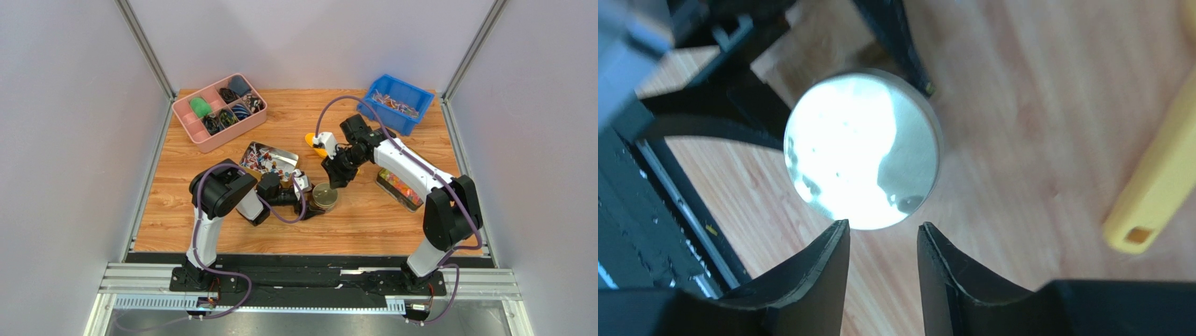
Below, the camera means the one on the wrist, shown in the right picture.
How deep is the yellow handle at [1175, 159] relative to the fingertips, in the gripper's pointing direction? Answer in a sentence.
The forward offset of the yellow handle at [1175, 159] from the gripper's fingertips along the tool axis is 3.9 cm.

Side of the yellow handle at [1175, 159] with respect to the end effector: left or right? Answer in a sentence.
The side of the gripper that the yellow handle at [1175, 159] is on is the right.

